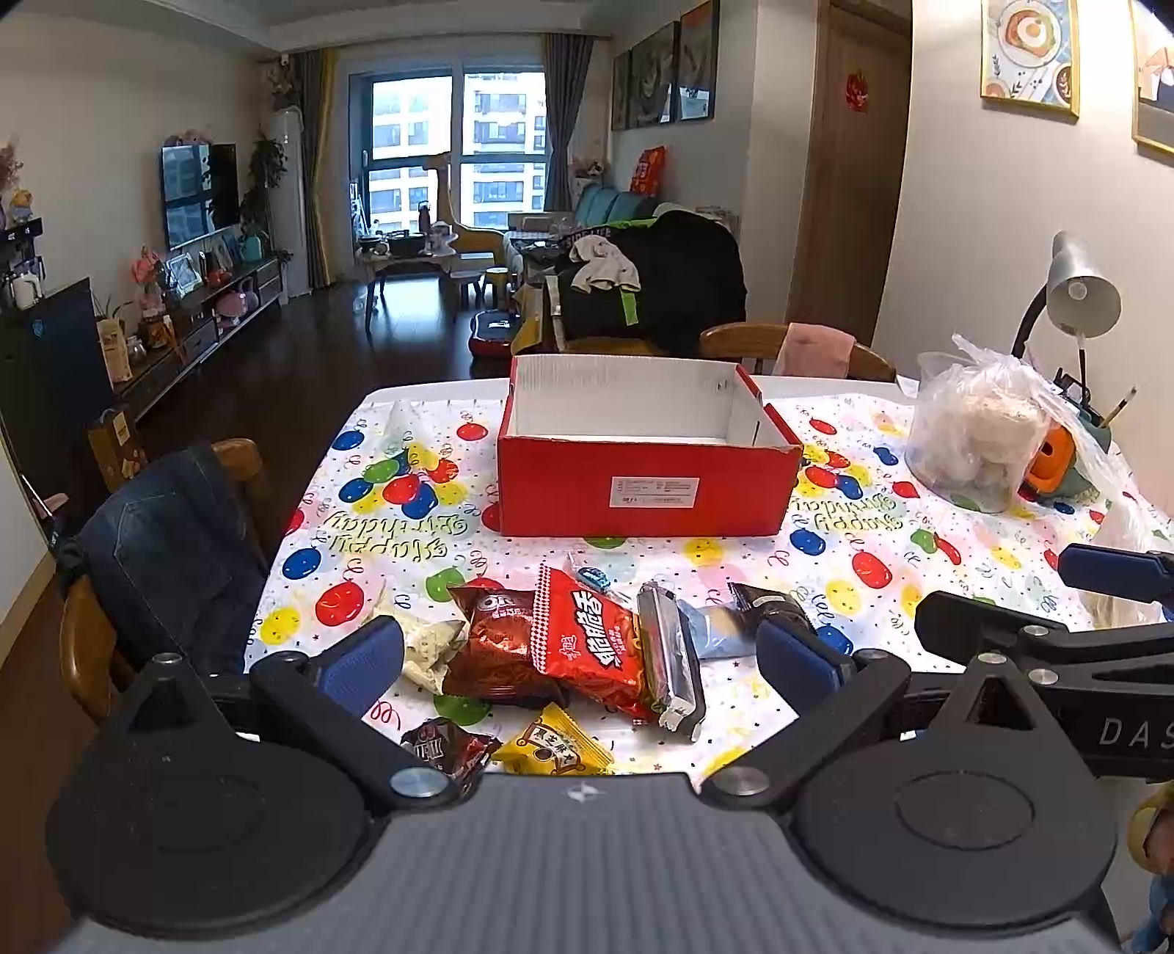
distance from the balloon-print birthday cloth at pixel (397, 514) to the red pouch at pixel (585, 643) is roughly 11.1 inches
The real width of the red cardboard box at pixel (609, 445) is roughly 10.8 inches.
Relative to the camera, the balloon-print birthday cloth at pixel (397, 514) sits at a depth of 21.4 inches.
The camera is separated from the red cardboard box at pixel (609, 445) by 18.4 inches.
